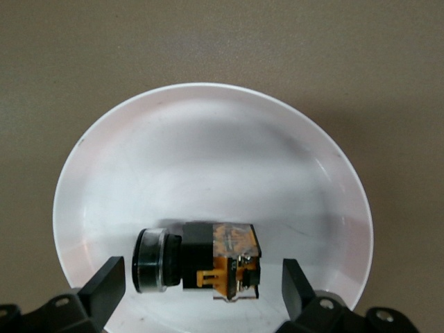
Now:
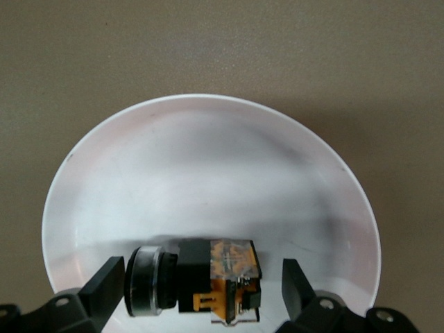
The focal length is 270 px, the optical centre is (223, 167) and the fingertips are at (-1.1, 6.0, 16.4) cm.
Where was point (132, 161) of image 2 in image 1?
[139, 148]
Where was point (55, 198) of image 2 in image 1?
[65, 182]
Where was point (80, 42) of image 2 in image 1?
[91, 33]
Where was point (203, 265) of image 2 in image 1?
[206, 244]
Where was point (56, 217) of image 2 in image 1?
[66, 201]
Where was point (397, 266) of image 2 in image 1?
[387, 257]
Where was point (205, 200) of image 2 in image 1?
[208, 186]
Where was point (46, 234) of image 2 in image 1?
[56, 217]
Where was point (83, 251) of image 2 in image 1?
[91, 234]
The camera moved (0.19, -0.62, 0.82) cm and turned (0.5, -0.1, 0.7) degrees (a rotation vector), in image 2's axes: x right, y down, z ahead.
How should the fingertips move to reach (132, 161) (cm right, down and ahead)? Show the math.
Match in image 1: (139, 148)
Lens distortion: small, but the parallax is too slight for a reliable depth
Depth by eye ≈ 15.3 cm
Right of the camera = (x - centre x) · depth / focal length = (132 - 223) · 15.3 / 270 = -5.2 cm
Down from the camera = (y - centre y) · depth / focal length = (161 - 167) · 15.3 / 270 = -0.3 cm
Offset = (right, down, depth) - fingertips = (-5.2, -0.3, 15.3) - (-1.1, 6.0, 16.4) = (-4.1, -6.3, -1.1) cm
Is that point where the fingertips would close? no
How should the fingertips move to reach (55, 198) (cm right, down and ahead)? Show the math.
Match in image 1: (65, 182)
Lens distortion: small
Corrected for the turn = (65, 182) rotated by (-0.5, 0.1, -0.7) degrees = (66, 186)
Shift in y = 186 - 198 = -12 px
Pixels from centre = 186 - 167 = 19 px
Depth = (focal length · move down - pixels from centre · move ahead) / shift = (270 · (-0.62) - 19 · 0.82) / (-12) = (-167.4 - 15.58) / (-12) = -182.98 / (-12) = 15.2 cm
Right of the camera = (x - centre x) · depth / focal length = (55 - 223) · 15.2 / 270 = -9.5 cm
Down from the camera = (y - centre y) · depth / focal length = (198 - 167) · 15.2 / 270 = 1.7 cm
Offset = (right, down, depth) - fingertips = (-9.5, 1.7, 15.2) - (-1.1, 6.0, 16.4) = (-8.4, -4.3, -1.2) cm
Is that point where the fingertips would close? no
